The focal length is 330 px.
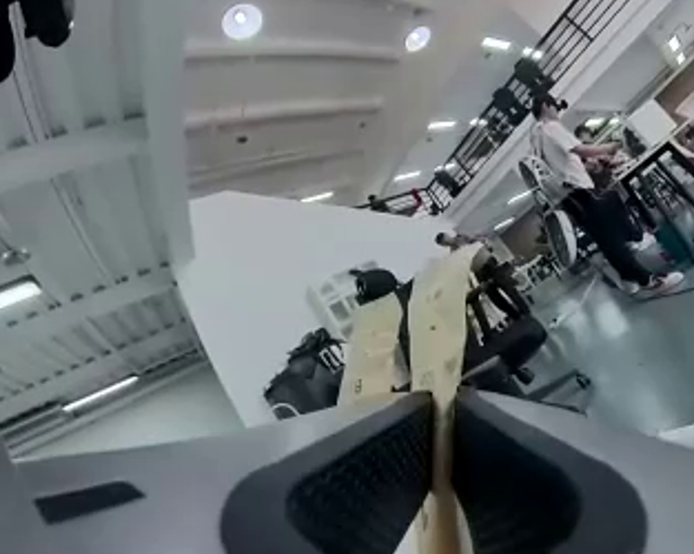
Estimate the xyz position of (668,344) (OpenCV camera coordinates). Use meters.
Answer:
(1.388, 0.368, 1.060)

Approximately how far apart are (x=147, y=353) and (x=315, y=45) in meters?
5.856

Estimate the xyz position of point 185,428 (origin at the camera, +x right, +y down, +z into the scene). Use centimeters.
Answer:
(-241.1, 220.2, 483.5)

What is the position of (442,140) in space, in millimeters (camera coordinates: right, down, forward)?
(2383, -3570, 8041)

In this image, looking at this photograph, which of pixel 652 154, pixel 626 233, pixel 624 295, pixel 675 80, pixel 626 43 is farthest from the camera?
pixel 675 80

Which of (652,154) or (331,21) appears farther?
(331,21)

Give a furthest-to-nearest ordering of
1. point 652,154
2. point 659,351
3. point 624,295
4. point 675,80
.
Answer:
point 675,80 → point 624,295 → point 652,154 → point 659,351

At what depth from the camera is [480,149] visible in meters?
6.784

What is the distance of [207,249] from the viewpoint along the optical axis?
3.685 meters

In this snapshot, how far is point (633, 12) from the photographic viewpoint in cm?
277.0

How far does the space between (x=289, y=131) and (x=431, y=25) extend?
3.983m

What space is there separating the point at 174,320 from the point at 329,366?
3.082m

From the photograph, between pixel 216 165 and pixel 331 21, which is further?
pixel 216 165

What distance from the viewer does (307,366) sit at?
103.17 inches

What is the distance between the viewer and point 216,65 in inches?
200.71

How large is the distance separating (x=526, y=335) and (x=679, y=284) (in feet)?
3.865

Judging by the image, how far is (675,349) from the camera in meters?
0.993

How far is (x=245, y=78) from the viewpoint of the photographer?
5.614 metres

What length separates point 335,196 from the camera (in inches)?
380.27

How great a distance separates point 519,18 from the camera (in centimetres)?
490.6

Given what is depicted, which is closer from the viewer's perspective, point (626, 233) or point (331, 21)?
point (626, 233)

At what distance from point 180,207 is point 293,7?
454.9 cm

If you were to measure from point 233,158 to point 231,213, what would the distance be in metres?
3.446
